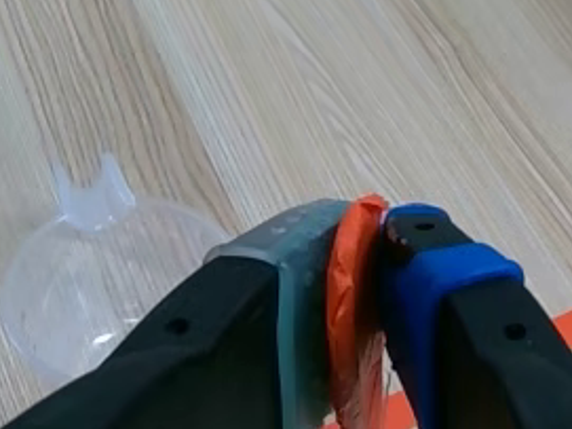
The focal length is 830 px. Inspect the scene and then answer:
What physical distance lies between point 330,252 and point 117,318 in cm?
33.7

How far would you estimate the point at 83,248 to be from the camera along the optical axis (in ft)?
1.496

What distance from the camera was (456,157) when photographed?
0.497m

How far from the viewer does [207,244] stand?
1.517 ft

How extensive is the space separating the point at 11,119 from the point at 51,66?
43 mm

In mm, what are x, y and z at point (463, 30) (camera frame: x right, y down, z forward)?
(120, -125, 552)

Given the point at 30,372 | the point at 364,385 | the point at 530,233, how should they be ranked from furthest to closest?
the point at 530,233 > the point at 30,372 > the point at 364,385

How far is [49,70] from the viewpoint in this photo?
0.522m

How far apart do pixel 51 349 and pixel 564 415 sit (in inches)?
15.22

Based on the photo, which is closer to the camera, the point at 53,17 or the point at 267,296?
the point at 267,296

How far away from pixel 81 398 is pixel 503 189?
0.434 metres

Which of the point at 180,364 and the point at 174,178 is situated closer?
the point at 180,364

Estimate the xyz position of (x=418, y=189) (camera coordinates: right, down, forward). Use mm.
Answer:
(79, -15, 485)

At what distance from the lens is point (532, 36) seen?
0.552 metres

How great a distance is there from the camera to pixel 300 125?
0.506 m

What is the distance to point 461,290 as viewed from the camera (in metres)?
0.096

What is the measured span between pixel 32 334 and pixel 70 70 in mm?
169

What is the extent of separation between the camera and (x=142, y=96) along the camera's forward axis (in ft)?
1.686

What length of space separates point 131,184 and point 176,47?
0.337ft

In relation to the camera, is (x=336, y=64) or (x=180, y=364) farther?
(x=336, y=64)

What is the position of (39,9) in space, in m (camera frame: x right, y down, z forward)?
(-0.149, -0.126, 0.547)

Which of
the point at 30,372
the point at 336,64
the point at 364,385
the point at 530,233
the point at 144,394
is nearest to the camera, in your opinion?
the point at 144,394

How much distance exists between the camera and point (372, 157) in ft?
1.625
